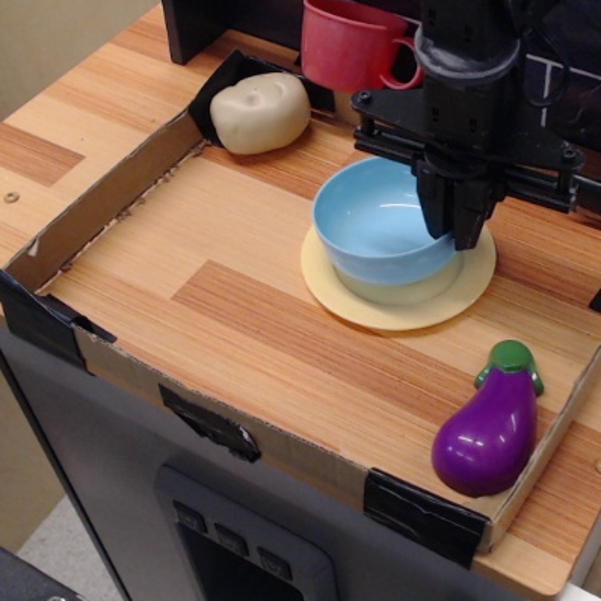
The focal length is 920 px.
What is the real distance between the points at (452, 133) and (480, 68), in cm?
4.1
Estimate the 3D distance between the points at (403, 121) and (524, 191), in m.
0.059
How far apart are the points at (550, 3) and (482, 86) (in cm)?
3.9
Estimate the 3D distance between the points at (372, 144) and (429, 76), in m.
0.073
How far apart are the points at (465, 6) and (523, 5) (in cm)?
2.0
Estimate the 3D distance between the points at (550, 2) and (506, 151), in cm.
6.4
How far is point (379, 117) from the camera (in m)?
0.390
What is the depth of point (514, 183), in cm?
38.9
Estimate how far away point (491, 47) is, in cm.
33.6
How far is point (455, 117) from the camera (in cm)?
36.5
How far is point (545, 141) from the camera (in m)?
0.378
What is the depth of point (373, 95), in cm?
39.7
